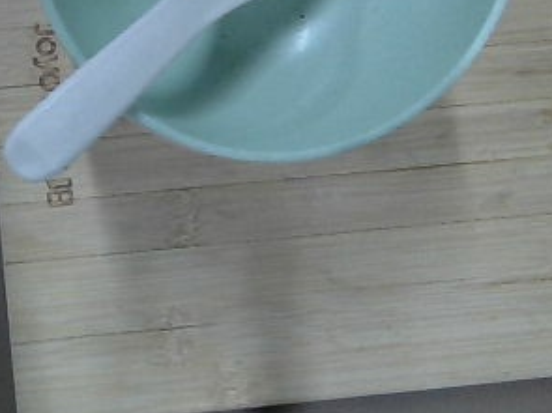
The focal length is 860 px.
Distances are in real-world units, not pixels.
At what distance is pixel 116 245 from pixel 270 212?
0.199 feet

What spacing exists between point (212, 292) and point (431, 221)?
0.090 metres

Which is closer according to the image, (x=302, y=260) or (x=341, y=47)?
(x=341, y=47)

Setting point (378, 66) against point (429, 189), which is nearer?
point (378, 66)

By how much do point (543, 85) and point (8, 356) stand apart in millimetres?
235

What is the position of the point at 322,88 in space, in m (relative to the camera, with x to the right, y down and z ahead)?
(0.015, -0.037, 0.274)

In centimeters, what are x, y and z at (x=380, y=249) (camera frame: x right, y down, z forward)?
(4.0, 1.6, 34.5)

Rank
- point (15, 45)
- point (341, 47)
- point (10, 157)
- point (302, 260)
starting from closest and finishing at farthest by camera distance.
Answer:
1. point (10, 157)
2. point (341, 47)
3. point (15, 45)
4. point (302, 260)

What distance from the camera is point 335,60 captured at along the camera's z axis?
0.914 feet

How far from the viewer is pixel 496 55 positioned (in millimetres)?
348

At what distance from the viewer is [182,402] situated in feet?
1.104

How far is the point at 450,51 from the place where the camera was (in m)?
0.250

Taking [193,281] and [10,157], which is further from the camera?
[193,281]

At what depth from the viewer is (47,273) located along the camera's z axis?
0.328 metres

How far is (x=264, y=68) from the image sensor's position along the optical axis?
27.7 centimetres

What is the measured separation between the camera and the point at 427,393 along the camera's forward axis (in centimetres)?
35.7

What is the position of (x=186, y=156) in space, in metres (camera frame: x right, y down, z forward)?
(-0.035, -0.019, 0.332)

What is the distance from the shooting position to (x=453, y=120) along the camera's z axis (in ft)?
1.137

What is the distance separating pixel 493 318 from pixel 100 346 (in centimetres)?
15.3

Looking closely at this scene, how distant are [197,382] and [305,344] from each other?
1.75 inches

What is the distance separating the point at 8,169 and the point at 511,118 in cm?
19.7

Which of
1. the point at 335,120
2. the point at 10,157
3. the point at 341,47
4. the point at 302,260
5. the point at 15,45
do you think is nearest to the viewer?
the point at 10,157

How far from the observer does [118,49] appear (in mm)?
223
